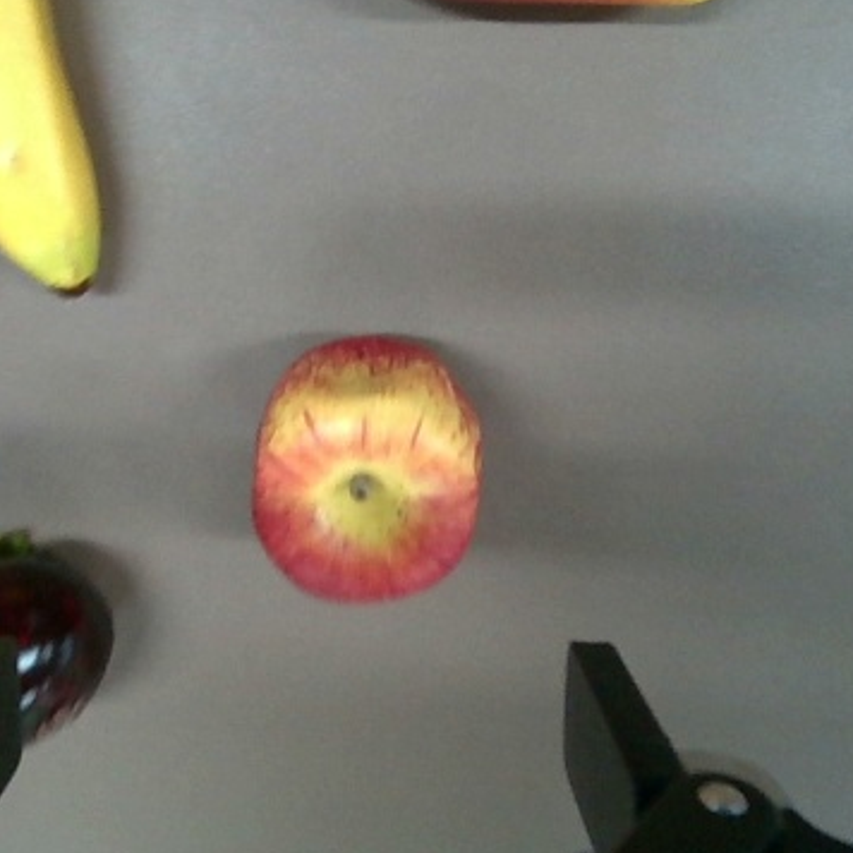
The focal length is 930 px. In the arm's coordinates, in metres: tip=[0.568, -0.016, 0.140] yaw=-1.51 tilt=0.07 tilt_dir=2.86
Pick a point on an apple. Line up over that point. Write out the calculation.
Apple: pixel (367, 480)
Spot straight below the gripper: (319, 522)
Error right in the image ≈ 0.014 m
Error up in the image ≈ 0.011 m
Image right, in the arm's axes = (cos(yaw), sin(yaw)) = (cos(-1.51), sin(-1.51)) = (0.061, -0.998)
Image up, in the arm's axes = (-sin(yaw), cos(yaw)) = (0.998, 0.061)
Move = error right * image right + error up * image up = 0.014 * (0.061, -0.998) + 0.011 * (0.998, 0.061) = (0.012, -0.013) m
Goal = tip + move = (0.568, -0.016) + (0.012, -0.013) = (0.580, -0.029) m
Length of the move = sqrt(0.012^2 + (-0.013)^2) = 0.018 m
Lined up already (within 0.02 m)? 0.018 < 0.02, so yes
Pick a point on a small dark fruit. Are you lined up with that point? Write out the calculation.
Small dark fruit: pixel (20, 593)
Spot straight below the gripper: (319, 522)
Error right in the image ≈ -0.095 m
Error up in the image ≈ -0.032 m
Image right, in the arm's axes = (cos(yaw), sin(yaw)) = (cos(-1.51), sin(-1.51)) = (0.061, -0.998)
Image up, in the arm's axes = (-sin(yaw), cos(yaw)) = (0.998, 0.061)
Move = error right * image right + error up * image up = -0.095 * (0.061, -0.998) + (-0.032) * (0.998, 0.061) = (-0.038, 0.093) m
Goal = tip + move = (0.568, -0.016) + (-0.038, 0.093) = (0.530, 0.077) m
Length of the move = sqrt((-0.038)^2 + 0.093^2) = 0.100 m
Lined up (within 0.02 m)? 0.100 >= 0.02, so no
